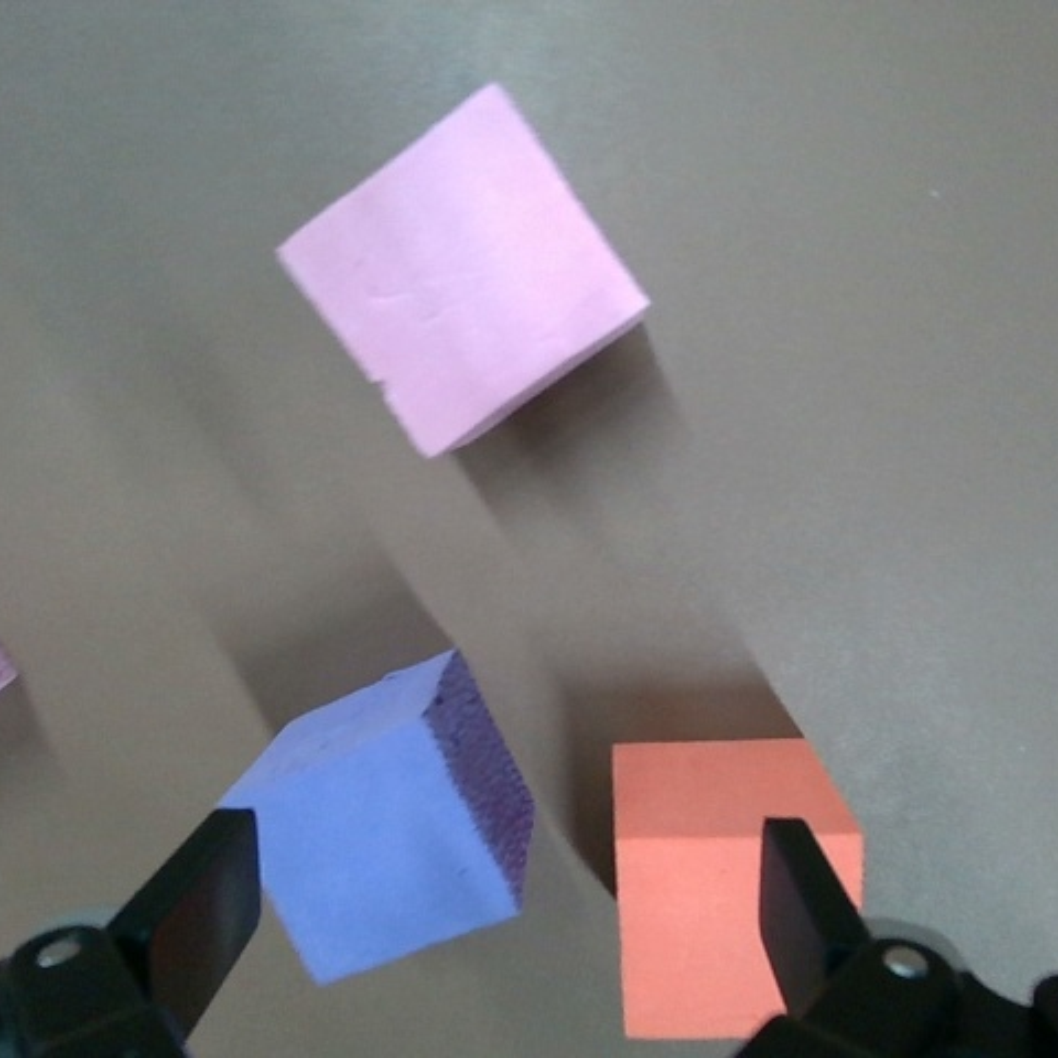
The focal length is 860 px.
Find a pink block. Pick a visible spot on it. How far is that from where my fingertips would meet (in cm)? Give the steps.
Where the fingertips would meet: at (511, 861), depth: about 16.4 cm
Pink block: at (459, 263), depth: about 19.4 cm
Ahead = object depth - fingertip depth = 19.4 - 16.4 = 3.0 cm
Right of the fingertips: about -1.4 cm
Down from the fingertips: about -12.5 cm
Straight-line distance = sqrt(ahead^2 + right^2 + down^2) = sqrt(3.0^2 + (-1.4)^2 + (-12.5)^2) = 12.9 cm
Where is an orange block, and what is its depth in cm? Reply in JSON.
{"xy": [702, 871], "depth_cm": 21.8}
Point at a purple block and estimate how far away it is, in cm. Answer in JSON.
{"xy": [382, 849], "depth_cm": 22.2}
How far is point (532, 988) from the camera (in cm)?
29.3
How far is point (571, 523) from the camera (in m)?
0.264
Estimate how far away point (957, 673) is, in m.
0.265
